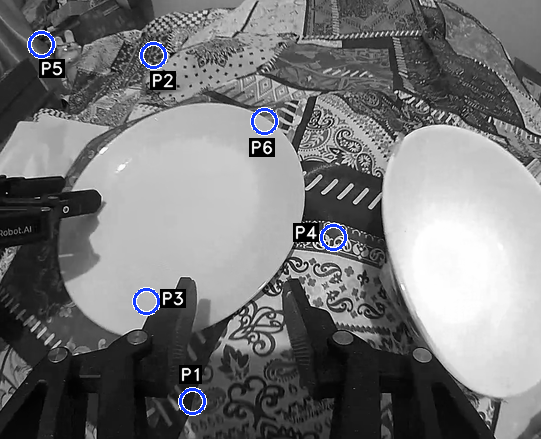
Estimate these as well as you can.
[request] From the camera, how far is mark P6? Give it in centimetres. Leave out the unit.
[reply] 18.2
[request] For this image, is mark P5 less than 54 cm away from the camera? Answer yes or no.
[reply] No
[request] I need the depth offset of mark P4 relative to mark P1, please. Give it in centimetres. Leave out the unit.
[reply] 3.7
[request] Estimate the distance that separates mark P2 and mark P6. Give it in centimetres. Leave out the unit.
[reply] 72.2
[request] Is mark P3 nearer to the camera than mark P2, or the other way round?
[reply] mark P3
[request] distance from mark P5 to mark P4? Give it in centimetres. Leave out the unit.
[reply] 170.5
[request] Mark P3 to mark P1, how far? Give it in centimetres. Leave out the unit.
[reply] 6.1
